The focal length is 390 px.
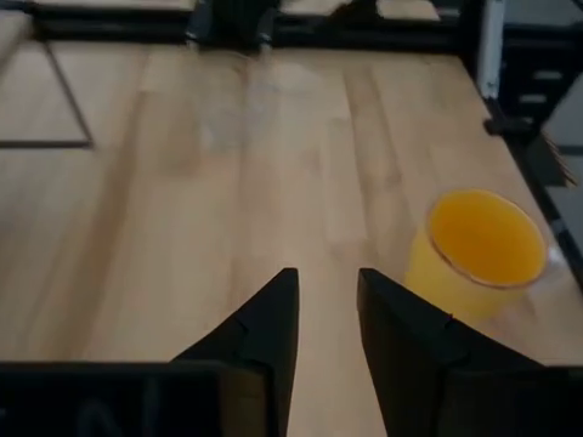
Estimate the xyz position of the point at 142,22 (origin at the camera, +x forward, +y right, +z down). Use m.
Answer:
(0.606, -0.228, -0.300)

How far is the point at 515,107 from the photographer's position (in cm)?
70.3

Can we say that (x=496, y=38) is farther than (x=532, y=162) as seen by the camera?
Yes

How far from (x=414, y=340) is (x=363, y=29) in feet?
2.144

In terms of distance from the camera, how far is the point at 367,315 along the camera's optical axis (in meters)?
0.093

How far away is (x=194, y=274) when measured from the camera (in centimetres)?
36.5

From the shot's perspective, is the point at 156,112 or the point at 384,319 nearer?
the point at 384,319

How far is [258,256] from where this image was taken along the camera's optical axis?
38.0 centimetres

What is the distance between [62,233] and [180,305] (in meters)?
0.145

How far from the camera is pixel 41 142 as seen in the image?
0.459 m

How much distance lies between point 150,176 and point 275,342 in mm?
407

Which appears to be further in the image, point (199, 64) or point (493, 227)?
point (199, 64)

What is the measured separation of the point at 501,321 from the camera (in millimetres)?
353

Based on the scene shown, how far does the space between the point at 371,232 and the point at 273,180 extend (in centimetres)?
12.3

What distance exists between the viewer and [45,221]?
39.2 centimetres

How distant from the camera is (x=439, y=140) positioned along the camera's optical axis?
503mm

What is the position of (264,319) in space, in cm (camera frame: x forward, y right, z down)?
(7.3, -0.5, 1.9)

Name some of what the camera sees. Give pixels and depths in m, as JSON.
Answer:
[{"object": "orange mug", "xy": [479, 255], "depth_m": 0.331}]
